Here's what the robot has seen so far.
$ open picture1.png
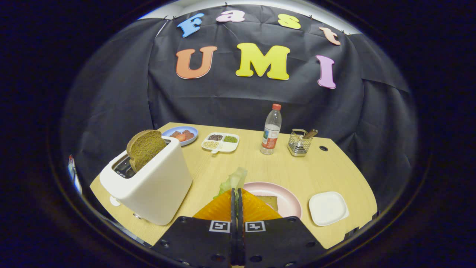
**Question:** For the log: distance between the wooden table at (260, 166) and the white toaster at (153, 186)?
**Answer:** 0.361 m.

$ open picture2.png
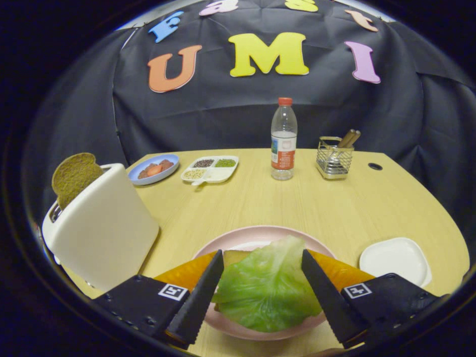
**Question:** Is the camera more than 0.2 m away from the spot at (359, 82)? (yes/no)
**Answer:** Yes.

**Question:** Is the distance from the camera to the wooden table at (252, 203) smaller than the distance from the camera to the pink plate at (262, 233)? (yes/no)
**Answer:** No.

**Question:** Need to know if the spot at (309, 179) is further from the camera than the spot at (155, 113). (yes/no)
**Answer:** No.

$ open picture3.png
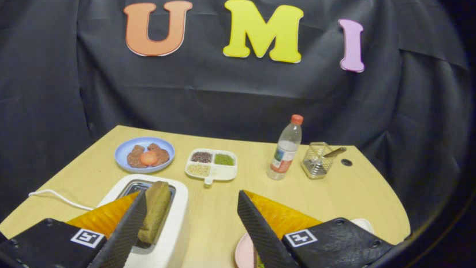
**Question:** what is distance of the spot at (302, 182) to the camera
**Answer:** 0.579 m.

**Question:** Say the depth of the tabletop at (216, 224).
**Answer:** 0.386 m.

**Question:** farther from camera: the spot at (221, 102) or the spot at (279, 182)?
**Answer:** The spot at (221, 102).

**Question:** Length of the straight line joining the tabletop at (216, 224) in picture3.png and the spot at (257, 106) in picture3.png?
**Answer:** 0.622 m.

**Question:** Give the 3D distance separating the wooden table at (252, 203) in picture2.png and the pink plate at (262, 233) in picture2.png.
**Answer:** 0.112 m.

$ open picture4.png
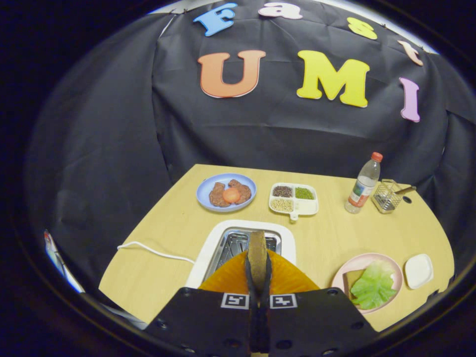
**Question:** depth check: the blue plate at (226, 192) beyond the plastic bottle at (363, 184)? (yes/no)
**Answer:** Yes.

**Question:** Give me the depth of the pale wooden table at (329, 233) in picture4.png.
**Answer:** 0.362 m.

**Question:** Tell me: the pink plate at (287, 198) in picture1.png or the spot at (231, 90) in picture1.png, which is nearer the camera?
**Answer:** The pink plate at (287, 198) in picture1.png.

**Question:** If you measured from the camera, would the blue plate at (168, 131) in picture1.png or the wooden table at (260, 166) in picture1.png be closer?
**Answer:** The wooden table.

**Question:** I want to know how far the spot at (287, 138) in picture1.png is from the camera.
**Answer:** 0.681 m.

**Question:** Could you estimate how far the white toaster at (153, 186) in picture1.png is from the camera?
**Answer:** 0.149 m.

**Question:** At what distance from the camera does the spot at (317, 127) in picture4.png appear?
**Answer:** 0.645 m.

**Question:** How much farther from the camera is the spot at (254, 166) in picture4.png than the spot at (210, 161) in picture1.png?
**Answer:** 0.376 m.

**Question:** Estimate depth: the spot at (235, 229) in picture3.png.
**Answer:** 0.379 m.

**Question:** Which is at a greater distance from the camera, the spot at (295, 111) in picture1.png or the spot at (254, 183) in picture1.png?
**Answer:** The spot at (295, 111) in picture1.png.

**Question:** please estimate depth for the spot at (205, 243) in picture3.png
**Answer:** 0.326 m.

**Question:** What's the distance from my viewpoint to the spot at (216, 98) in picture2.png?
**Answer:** 0.674 m.

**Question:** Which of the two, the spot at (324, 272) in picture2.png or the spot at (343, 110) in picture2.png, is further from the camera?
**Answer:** The spot at (343, 110) in picture2.png.

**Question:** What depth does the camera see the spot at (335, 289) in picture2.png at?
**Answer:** 0.059 m.

